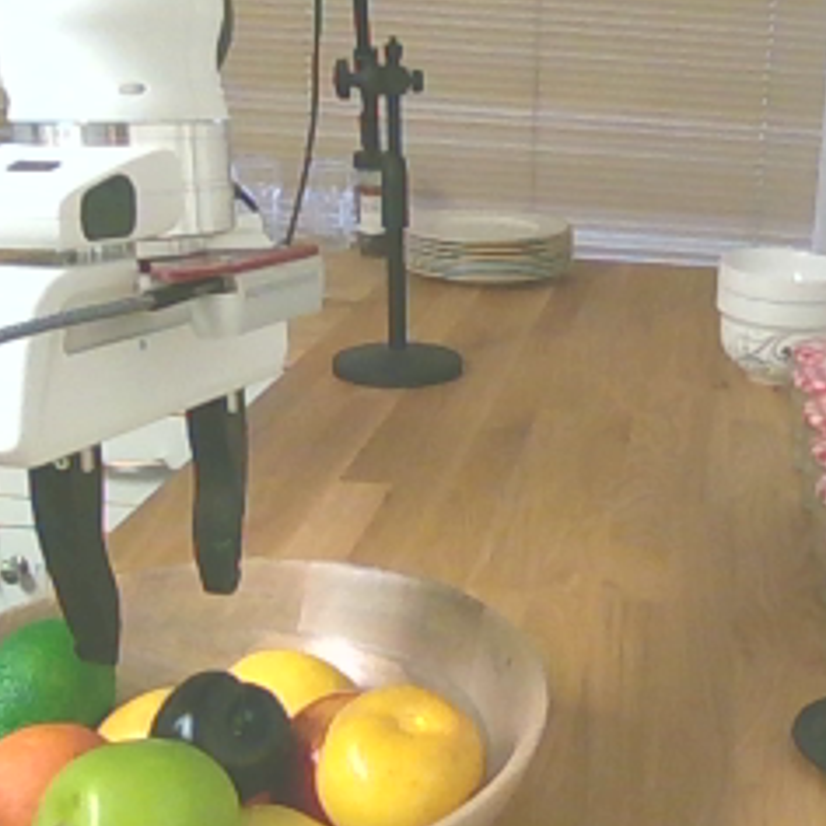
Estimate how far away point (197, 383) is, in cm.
60.7
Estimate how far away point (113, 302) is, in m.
0.55
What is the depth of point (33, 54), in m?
0.53
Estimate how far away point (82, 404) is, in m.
0.53
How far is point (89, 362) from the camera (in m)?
0.54
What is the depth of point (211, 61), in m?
0.56
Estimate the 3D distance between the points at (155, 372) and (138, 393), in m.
0.01
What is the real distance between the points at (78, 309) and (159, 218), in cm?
4.7
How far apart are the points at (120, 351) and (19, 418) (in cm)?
6.3
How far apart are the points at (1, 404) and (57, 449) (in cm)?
4.4
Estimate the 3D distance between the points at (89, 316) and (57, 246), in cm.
4.6
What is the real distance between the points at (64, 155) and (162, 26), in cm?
6.3
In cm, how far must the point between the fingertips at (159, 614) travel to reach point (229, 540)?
5.0
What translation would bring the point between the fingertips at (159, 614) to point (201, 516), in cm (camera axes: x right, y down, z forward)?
1.0, -4.2, 3.0
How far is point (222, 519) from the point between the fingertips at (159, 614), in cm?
5.3
